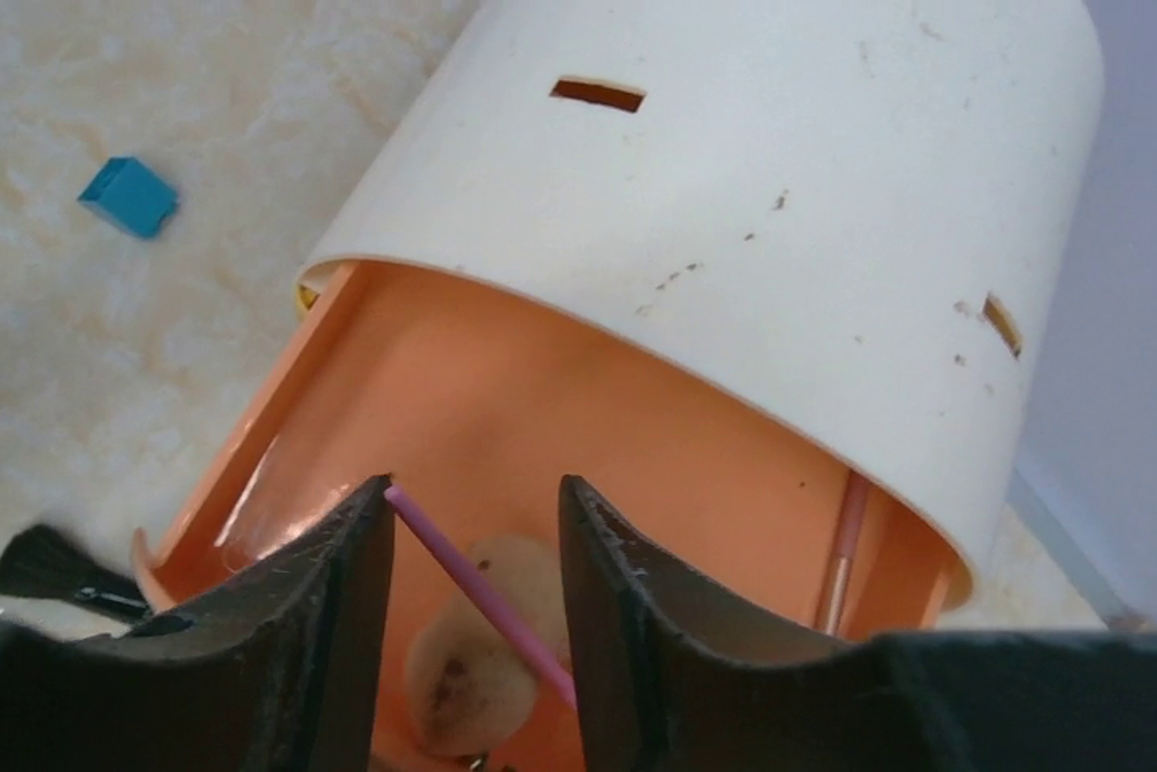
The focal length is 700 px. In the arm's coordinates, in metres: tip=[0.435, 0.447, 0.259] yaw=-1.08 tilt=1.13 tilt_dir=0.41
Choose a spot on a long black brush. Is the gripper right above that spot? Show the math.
Long black brush: at (47, 570)
Where the gripper would land: (447, 508)
Gap right in the image ≈ -0.170 m
Gap up in the image ≈ -0.018 m
Image right, in the arm's axes = (cos(yaw), sin(yaw)) = (cos(-1.08), sin(-1.08)) = (0.471, -0.882)
Image up, in the arm's axes = (-sin(yaw), cos(yaw)) = (0.882, 0.471)
Move = gap right × image right + gap up × image up = -0.170 × (0.471, -0.882) + (-0.018) × (0.882, 0.471) = (-0.096, 0.141) m
Target = tip + move = (0.435, 0.447) + (-0.096, 0.141) = (0.339, 0.588) m
Distance to move = √((-0.096)² + 0.141²) = 0.171 m
Lined up (within 0.02 m)? 0.171 ≥ 0.02, so no
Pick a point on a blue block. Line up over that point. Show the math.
Blue block: at (127, 197)
Where the gripper would land: (447, 508)
Gap right in the image ≈ -0.152 m
Gap up in the image ≈ 0.168 m
Image right, in the arm's axes = (cos(yaw), sin(yaw)) = (cos(-1.08), sin(-1.08)) = (0.471, -0.882)
Image up, in the arm's axes = (-sin(yaw), cos(yaw)) = (0.882, 0.471)
Move = gap right × image right + gap up × image up = -0.152 × (0.471, -0.882) + 0.168 × (0.882, 0.471) = (0.077, 0.213) m
Target = tip + move = (0.435, 0.447) + (0.077, 0.213) = (0.512, 0.660) m
Distance to move = √(0.077² + 0.213²) = 0.226 m
Lined up before moving (within 0.02 m)? 0.226 ≥ 0.02, so no
